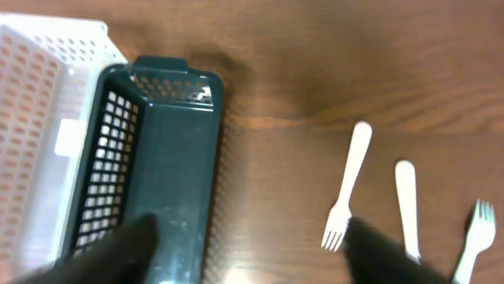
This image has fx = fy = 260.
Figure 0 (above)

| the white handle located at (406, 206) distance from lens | 30.3 cm |
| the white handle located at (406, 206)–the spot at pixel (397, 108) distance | 12.2 cm |
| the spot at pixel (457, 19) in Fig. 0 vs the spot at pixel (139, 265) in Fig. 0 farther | The spot at pixel (457, 19) in Fig. 0 |
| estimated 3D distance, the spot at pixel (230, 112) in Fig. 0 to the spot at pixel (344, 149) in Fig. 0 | 15.1 cm |
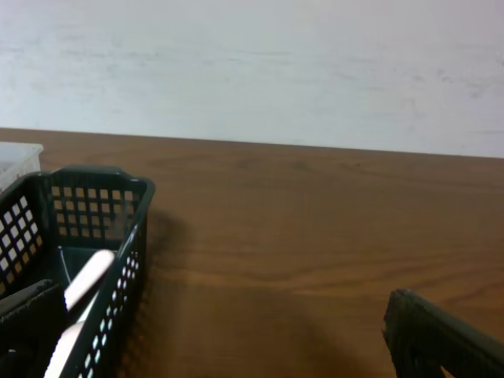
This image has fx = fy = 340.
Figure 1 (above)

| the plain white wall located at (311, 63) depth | 54.5 cm |
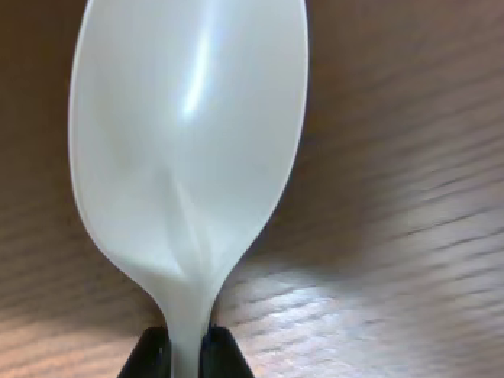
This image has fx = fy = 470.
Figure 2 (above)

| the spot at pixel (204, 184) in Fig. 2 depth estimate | 8.3 cm |
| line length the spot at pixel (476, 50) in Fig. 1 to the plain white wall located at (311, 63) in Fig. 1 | 24.6 cm |
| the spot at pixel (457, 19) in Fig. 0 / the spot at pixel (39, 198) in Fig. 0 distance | 59.1 cm |
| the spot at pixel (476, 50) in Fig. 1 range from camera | 54.3 cm |
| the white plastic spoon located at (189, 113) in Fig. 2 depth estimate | 7.7 cm |
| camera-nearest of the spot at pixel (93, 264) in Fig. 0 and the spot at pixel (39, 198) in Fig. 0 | The spot at pixel (93, 264) in Fig. 0 |
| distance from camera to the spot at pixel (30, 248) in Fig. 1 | 30.1 cm |
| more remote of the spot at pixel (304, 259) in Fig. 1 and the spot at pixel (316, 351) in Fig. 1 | The spot at pixel (304, 259) in Fig. 1 |
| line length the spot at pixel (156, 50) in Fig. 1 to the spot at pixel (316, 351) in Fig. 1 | 47.5 cm |
